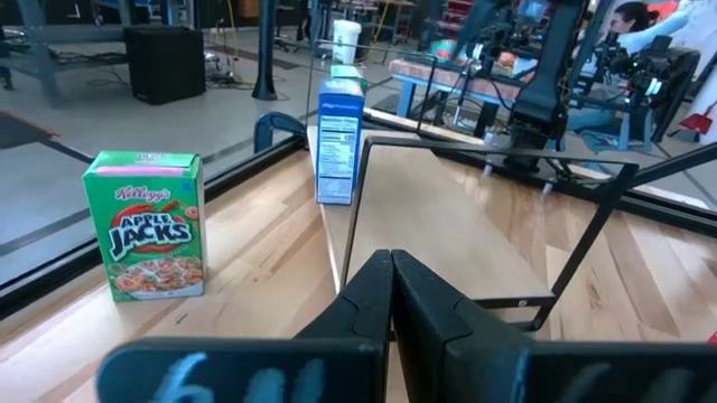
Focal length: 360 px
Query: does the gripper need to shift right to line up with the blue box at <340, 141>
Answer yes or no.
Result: No.
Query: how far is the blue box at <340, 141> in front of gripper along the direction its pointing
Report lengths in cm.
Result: 27.4
